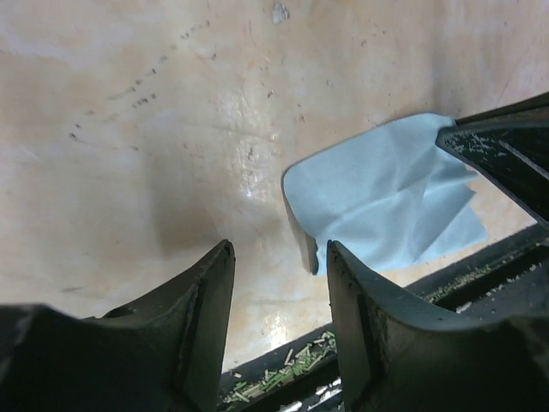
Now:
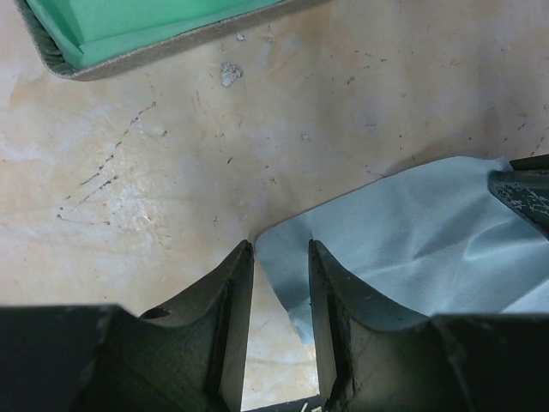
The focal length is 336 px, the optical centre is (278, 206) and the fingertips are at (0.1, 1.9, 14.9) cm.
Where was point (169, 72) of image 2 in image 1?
out of view
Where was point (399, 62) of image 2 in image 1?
[393, 36]
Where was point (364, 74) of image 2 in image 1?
[372, 39]
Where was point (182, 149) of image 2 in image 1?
[228, 76]
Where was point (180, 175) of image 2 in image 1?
[222, 102]
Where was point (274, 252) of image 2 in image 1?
[297, 187]
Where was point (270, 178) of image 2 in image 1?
[300, 116]
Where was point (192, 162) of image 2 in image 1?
[236, 91]
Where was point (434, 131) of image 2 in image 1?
[408, 94]
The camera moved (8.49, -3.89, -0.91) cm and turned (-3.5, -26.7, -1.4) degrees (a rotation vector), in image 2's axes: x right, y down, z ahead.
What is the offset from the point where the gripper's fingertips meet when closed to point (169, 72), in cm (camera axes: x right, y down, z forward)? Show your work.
In image 1: out of view, so can't triangulate
Depth by eye ≈ 13.1 cm
Right of the camera = (x - centre x) · depth / focal length = (169 - 278) · 13.1 / 336 = -4.2 cm
Down from the camera = (y - centre y) · depth / focal length = (72 - 206) · 13.1 / 336 = -5.2 cm
Offset = (right, down, depth) - fingertips = (-4.2, -5.2, 13.1) - (0.1, 1.9, 14.9) = (-4.3, -7.1, -1.8) cm
Would the fingertips close on that exact spot? no
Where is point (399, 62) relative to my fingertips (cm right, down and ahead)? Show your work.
In image 1: (393, 36)
Lens distortion: small
With the camera's turn undone = (393, 36) rotated by (3.5, 26.7, 1.4) degrees = (640, -54)
Parallax in x = 640 - 399 = 241 px
Pixels from centre = 640 - 278 = 362 px
Depth = (focal length · move right - pixels from centre · move ahead) / parallax = (336 · 8.49 - 362 · (-0.91)) / 241 = (2852.64 - (-329.42)) / 241 = 3182.06 / 241 = 13.2 cm
Right of the camera = (x - centre x) · depth / focal length = (399 - 278) · 13.2 / 336 = 4.8 cm
Down from the camera = (y - centre y) · depth / focal length = (62 - 206) · 13.2 / 336 = -5.7 cm
Offset = (right, down, depth) - fingertips = (4.8, -5.7, 13.2) - (0.1, 1.9, 14.9) = (4.7, -7.6, -1.7) cm
Would the fingertips close on that exact spot? no
